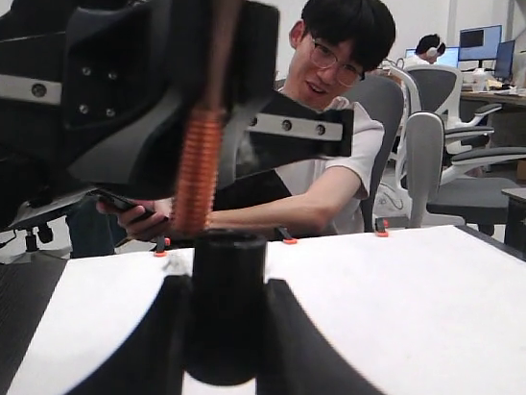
Q: In this picture, how far from the camera is the sleeve?
A: Somewhere near 10 cm.
Q: Quick one: is the sleeve under 3 cm wide?
A: yep
